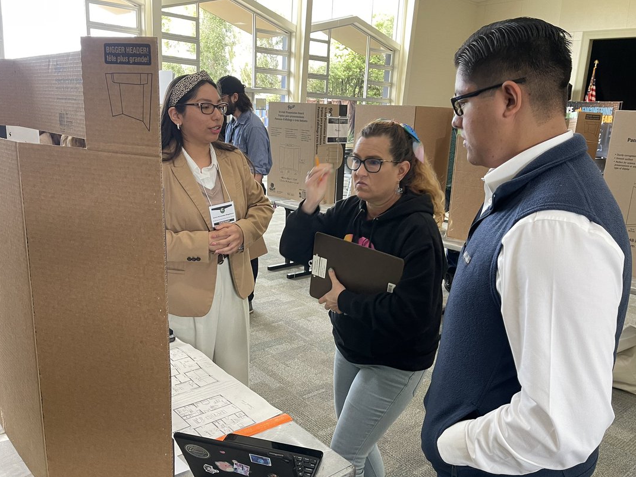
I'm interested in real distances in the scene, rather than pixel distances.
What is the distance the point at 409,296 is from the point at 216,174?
0.92m

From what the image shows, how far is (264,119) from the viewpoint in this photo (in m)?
6.16

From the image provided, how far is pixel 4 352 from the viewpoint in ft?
2.35

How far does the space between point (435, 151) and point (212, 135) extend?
1.56 m

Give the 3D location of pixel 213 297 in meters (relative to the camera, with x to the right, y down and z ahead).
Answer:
(-0.37, 0.21, 1.78)

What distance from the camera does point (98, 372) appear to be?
603 millimetres

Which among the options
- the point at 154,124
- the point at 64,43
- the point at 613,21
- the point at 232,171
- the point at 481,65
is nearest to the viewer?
the point at 154,124

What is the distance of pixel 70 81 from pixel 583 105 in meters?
6.52

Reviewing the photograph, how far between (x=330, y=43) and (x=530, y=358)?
997 cm

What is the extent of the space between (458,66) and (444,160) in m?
2.14

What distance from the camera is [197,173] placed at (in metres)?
1.80

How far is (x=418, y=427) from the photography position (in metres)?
2.33

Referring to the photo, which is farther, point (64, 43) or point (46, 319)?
point (64, 43)

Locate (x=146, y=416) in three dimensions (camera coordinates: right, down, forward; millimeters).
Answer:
(-206, 214, 598)

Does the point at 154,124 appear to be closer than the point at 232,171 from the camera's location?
Yes

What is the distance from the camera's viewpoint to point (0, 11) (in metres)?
6.50

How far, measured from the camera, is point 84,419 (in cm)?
62

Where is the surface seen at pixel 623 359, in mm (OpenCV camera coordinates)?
(1697, 671, 2697)

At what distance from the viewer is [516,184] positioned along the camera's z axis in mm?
808

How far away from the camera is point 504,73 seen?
82 cm

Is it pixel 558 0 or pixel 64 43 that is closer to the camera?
pixel 64 43

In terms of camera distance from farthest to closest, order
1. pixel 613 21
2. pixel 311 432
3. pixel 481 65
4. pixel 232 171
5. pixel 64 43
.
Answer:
pixel 613 21 > pixel 64 43 > pixel 311 432 > pixel 232 171 > pixel 481 65

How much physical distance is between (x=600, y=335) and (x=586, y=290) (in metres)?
0.07
